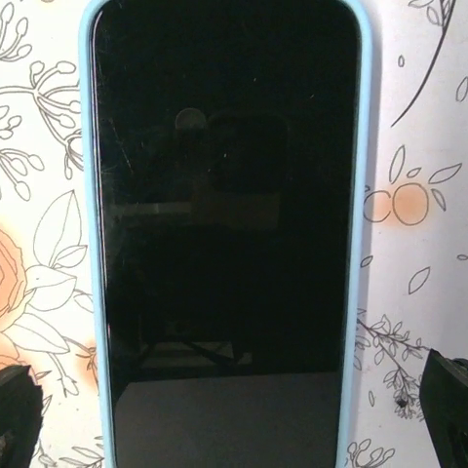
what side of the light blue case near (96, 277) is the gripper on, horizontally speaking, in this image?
right
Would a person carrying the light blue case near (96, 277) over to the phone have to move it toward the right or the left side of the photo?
right
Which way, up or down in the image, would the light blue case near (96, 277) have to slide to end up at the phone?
up
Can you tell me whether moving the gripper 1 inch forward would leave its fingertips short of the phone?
yes
